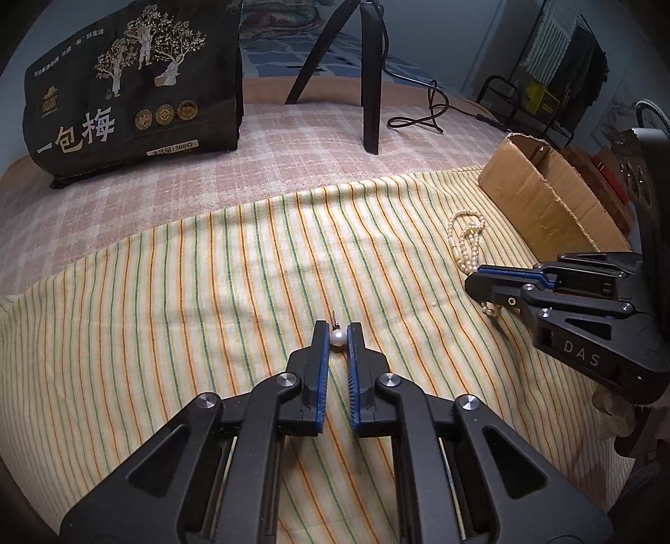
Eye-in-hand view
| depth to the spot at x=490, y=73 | 1429 millimetres. |
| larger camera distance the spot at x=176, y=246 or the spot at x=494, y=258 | The spot at x=494, y=258. |
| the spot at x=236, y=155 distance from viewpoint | 188 millimetres. |
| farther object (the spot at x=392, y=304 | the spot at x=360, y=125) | The spot at x=360, y=125. |
